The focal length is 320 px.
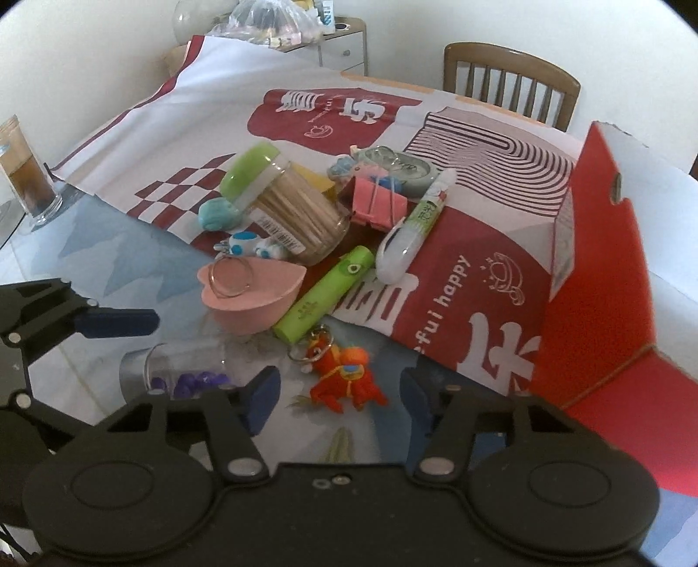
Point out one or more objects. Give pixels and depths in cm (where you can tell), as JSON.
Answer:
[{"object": "orange keychain toy", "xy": [345, 380], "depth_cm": 16.4}, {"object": "glass table", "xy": [87, 262]}, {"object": "pink bowl", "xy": [249, 301], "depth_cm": 18.7}, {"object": "red box", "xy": [611, 262], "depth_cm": 10.5}]

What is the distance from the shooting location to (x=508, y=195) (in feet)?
0.860

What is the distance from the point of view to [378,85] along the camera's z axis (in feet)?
1.486

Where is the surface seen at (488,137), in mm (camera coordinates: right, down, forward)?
(167, -182, 310)

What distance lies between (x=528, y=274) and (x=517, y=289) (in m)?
0.020

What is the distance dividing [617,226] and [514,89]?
104.5cm

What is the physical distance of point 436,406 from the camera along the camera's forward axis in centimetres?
8.5

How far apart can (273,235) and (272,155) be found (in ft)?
0.166

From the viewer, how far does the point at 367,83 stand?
461 millimetres

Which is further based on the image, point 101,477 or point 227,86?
point 227,86

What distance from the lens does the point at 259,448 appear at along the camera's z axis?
0.158 meters

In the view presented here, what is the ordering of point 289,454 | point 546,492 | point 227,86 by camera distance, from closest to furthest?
point 546,492
point 289,454
point 227,86

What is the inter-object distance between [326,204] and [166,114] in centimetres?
49.8

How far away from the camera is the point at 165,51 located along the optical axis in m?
0.608

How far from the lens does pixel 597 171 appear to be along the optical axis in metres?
0.145

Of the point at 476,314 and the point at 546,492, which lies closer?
the point at 546,492

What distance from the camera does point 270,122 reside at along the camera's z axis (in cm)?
37.8

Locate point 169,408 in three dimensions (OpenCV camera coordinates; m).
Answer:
(-0.046, 0.029, 0.074)
